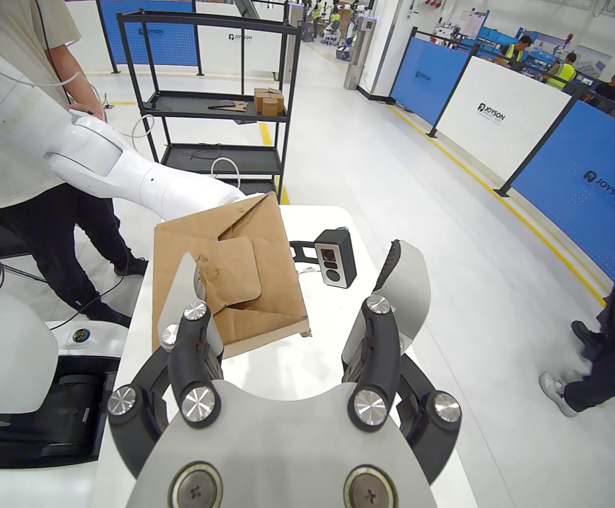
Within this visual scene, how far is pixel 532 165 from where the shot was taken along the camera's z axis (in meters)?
2.11

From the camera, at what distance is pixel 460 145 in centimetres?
283.5

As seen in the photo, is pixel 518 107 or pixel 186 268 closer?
pixel 186 268

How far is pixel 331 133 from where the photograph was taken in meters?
2.78

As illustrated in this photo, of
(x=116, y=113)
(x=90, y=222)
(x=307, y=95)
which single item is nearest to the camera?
(x=90, y=222)

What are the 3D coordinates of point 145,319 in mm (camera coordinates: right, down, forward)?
(-297, 147, 480)

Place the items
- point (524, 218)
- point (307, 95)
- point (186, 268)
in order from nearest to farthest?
point (186, 268) < point (524, 218) < point (307, 95)

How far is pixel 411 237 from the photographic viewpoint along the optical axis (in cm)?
174.1

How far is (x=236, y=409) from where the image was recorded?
60 mm

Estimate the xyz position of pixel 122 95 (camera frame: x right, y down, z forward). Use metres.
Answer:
(-2.181, -1.999, 2.965)

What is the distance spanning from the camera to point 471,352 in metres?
1.20

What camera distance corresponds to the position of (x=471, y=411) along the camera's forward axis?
101.8 cm

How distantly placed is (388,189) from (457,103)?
192.3 centimetres

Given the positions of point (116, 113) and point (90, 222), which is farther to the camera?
point (116, 113)

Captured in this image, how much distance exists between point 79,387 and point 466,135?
12.969ft

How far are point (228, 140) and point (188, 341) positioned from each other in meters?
2.61

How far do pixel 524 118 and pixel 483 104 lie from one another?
53.1cm

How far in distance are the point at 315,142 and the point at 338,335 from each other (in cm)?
250.0

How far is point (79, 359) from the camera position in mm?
664

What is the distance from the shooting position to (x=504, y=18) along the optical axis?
341.3 centimetres

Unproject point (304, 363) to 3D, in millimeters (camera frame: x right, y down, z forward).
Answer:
(26, 228, 456)

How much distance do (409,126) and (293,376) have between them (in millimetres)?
3991

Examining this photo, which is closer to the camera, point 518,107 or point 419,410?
point 419,410
